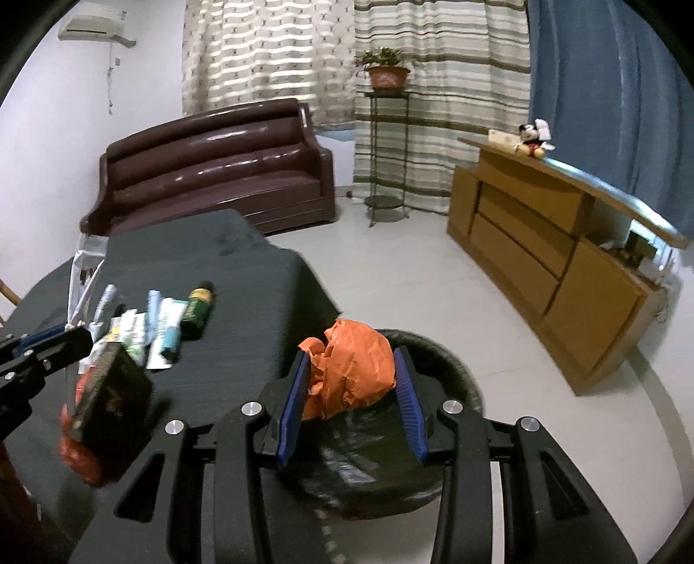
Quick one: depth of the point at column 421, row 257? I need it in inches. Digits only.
57.9
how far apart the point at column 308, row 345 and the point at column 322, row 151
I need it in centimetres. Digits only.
177.2
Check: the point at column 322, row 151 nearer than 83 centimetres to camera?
no
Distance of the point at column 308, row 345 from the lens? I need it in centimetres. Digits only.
11.8
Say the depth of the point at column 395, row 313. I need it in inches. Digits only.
44.0
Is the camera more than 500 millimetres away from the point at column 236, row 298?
no
